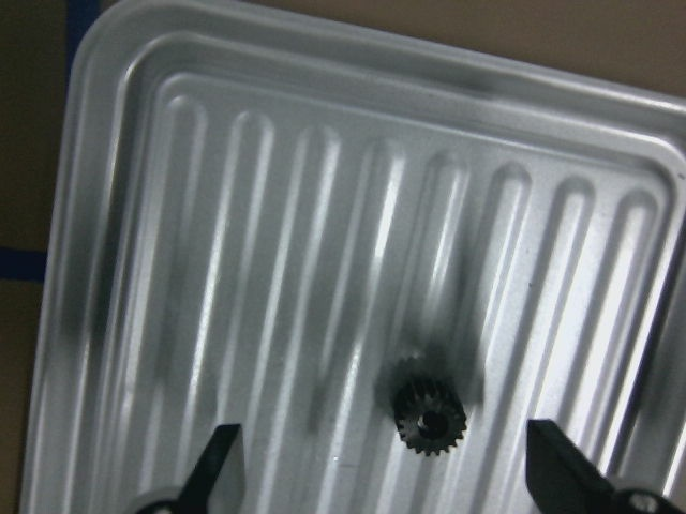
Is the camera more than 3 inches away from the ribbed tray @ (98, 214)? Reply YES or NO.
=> YES.
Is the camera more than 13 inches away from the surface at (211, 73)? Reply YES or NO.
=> NO.
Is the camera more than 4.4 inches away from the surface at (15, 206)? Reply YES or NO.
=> YES.
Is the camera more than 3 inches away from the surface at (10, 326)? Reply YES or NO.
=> YES.
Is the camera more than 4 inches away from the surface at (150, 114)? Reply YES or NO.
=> YES.
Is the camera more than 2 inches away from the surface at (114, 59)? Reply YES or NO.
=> YES.
